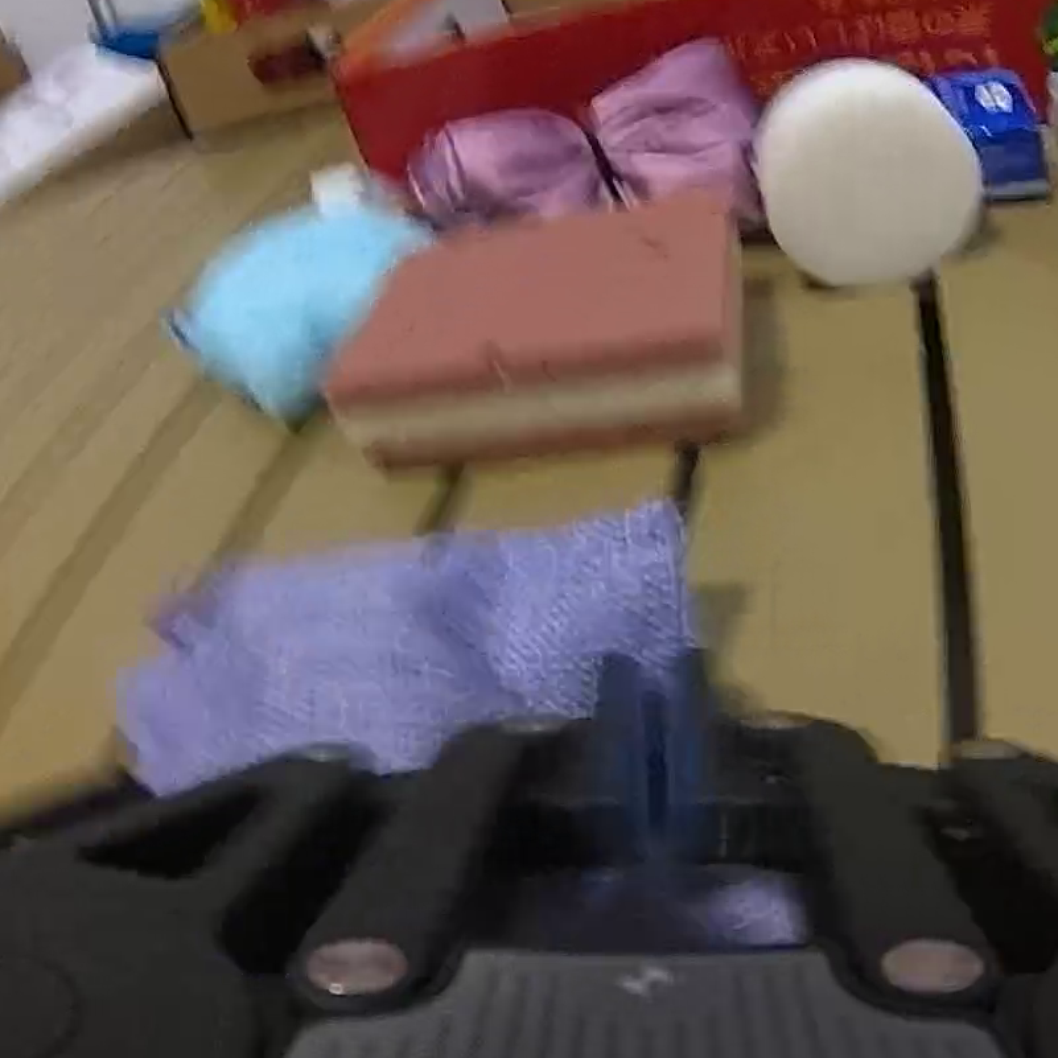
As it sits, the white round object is 2 inches tall.
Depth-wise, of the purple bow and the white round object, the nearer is the white round object.
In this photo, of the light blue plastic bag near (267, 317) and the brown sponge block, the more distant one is the light blue plastic bag.
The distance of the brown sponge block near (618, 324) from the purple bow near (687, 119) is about 4 inches.
